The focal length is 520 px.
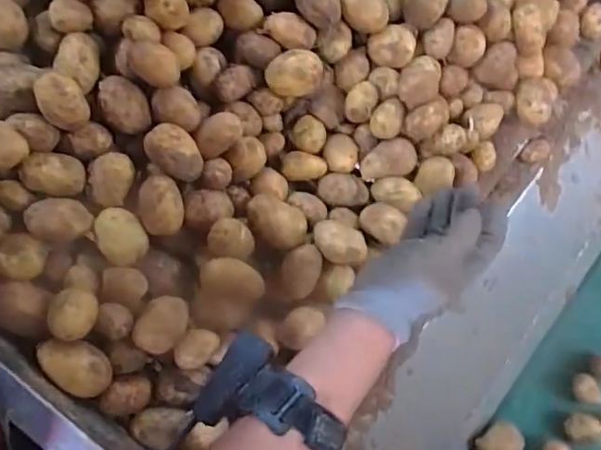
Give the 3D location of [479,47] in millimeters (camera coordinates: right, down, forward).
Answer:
(200, -198, 577)

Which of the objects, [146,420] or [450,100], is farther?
[450,100]

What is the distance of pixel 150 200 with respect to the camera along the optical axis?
1.552 ft

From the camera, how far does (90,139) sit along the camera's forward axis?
0.48 meters

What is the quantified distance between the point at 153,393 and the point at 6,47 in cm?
34.7

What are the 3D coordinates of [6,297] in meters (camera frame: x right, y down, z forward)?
(-0.248, 0.061, 0.448)

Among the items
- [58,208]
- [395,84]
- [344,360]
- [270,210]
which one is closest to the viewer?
[344,360]

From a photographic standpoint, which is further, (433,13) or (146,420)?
(433,13)

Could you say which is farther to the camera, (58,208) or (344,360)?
(58,208)

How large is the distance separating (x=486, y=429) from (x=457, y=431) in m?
0.04

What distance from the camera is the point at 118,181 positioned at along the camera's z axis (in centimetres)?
48.6

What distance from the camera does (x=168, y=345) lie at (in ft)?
1.56

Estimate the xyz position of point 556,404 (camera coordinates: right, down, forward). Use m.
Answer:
(0.350, 0.246, 0.706)

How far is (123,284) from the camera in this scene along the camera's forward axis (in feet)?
1.53

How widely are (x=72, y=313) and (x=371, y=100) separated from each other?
35.4cm

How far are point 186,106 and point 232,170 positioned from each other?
0.07 meters

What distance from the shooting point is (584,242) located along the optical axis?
2.395 feet

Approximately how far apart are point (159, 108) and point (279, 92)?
0.392 feet

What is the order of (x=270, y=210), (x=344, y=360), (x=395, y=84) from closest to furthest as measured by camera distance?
(x=344, y=360)
(x=270, y=210)
(x=395, y=84)

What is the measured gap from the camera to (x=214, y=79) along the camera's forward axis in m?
0.54

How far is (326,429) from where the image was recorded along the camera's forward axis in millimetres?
322

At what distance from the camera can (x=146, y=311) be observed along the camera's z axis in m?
0.47

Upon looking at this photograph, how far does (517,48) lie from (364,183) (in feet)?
0.80
